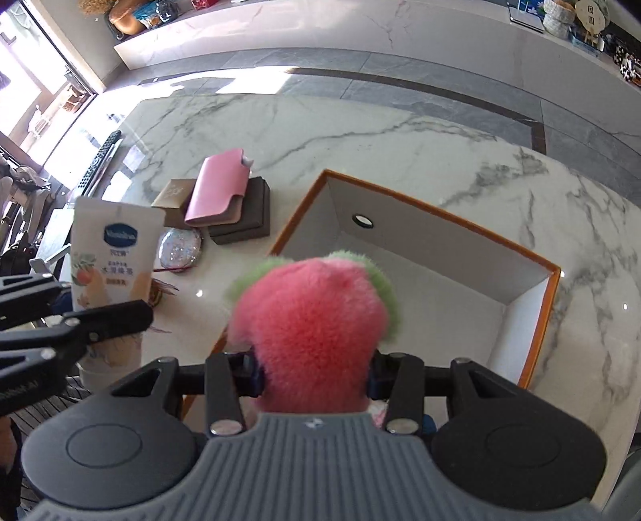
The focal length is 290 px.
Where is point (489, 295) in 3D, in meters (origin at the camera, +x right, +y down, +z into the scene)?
(0.186, 0.028, 0.280)

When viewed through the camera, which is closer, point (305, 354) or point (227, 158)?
point (305, 354)

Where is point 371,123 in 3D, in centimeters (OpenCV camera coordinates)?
(8.3, -21.6, 40.4)

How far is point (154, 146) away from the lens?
504 mm

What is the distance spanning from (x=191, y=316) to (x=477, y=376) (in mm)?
341

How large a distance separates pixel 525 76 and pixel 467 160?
1028mm

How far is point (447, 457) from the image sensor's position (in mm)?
45

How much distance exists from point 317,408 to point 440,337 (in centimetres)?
22.3

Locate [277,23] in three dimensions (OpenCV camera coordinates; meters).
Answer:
(-0.188, -1.214, 1.104)

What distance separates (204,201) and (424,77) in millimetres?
1106

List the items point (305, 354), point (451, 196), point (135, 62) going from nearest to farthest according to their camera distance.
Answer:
1. point (305, 354)
2. point (451, 196)
3. point (135, 62)

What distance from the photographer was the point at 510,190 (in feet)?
1.06

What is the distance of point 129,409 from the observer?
5.6 centimetres

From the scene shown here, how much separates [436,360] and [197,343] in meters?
0.27

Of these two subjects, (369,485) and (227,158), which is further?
(227,158)

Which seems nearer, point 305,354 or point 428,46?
point 305,354

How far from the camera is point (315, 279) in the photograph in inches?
4.37

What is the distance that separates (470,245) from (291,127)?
33.4cm

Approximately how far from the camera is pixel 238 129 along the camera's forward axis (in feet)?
1.50

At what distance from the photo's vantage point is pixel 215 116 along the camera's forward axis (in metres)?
0.49

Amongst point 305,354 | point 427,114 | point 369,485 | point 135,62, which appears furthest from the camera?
point 135,62

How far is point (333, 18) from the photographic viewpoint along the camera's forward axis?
3.240ft

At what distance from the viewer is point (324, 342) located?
10.5cm
